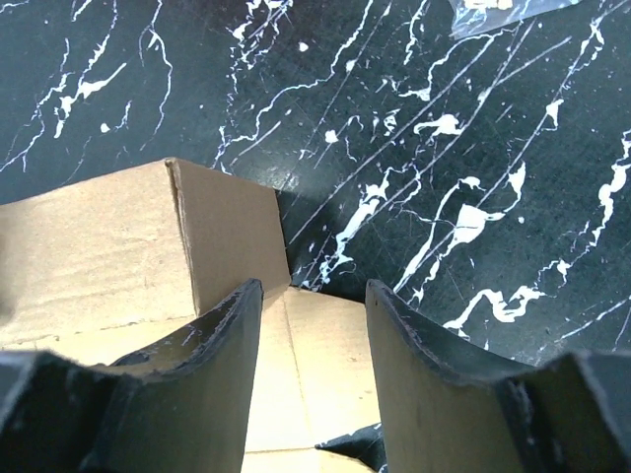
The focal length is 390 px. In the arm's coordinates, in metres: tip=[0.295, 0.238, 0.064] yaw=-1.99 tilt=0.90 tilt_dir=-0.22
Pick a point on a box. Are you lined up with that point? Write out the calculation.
Box: pixel (232, 227)
Spot straight below the gripper: (339, 279)
Offset right in the picture ≈ -0.031 m
Offset up in the picture ≈ 0.025 m
Picture right, in the arm's axes = (cos(yaw), sin(yaw)) = (cos(-1.99), sin(-1.99)) = (-0.407, -0.913)
Picture up, in the arm's axes = (-sin(yaw), cos(yaw)) = (0.913, -0.407)
Move = offset right × picture right + offset up × picture up = -0.031 × (-0.407, -0.913) + 0.025 × (0.913, -0.407) = (0.035, 0.018) m
Target = tip + move = (0.295, 0.238) + (0.035, 0.018) = (0.330, 0.256) m
Length of the move = √(0.035² + 0.018²) = 0.039 m
Lined up (within 0.02 m)? 0.039 ≥ 0.02, so no
